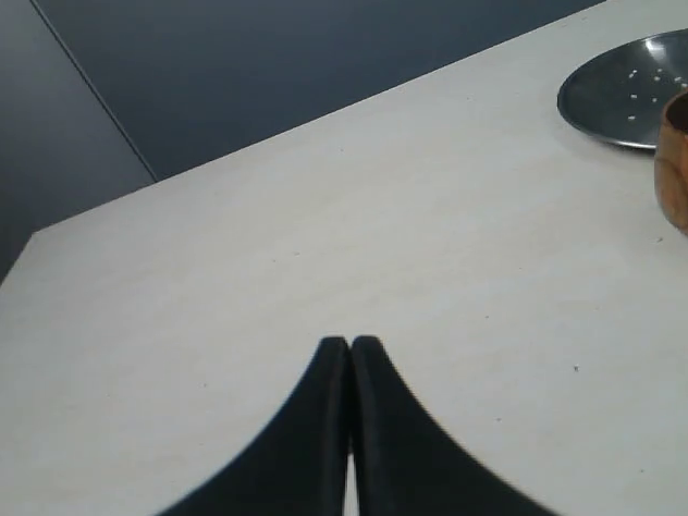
In camera coordinates, the spot at column 629, row 110 has a depth of 0.446 m.
In camera coordinates, the spot at column 151, row 297 has a depth of 0.487 m.
In camera coordinates, the spot at column 110, row 425 has a depth of 0.384 m.
In camera coordinates, the spot at column 604, row 453 has a depth of 0.253 m.
In camera coordinates, the spot at column 196, row 286 has a depth of 0.475 m.
In camera coordinates, the spot at column 49, row 496 has a depth of 0.354 m.
The spot at column 493, row 347 lies at roughly 0.317 m from the camera.
